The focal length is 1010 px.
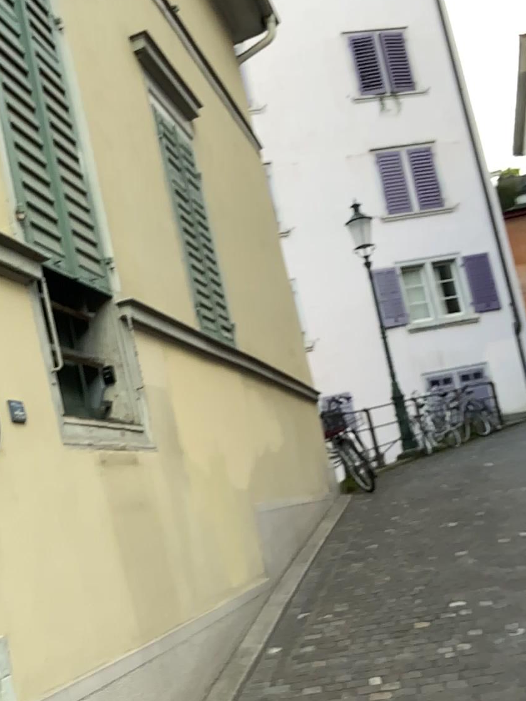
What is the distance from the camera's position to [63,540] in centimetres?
361

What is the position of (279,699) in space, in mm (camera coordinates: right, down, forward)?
(79, 1581, 4469)

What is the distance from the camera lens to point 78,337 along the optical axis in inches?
184

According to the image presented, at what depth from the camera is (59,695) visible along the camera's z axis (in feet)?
10.5

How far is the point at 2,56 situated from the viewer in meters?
4.38

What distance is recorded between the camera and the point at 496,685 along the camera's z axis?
413 cm

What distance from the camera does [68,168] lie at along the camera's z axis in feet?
16.4

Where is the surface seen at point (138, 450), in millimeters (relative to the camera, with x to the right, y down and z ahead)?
(-577, 466, 4638)

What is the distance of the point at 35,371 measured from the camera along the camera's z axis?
3.81 metres

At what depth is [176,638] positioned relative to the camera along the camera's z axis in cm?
449

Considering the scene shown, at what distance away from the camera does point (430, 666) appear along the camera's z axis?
4524mm
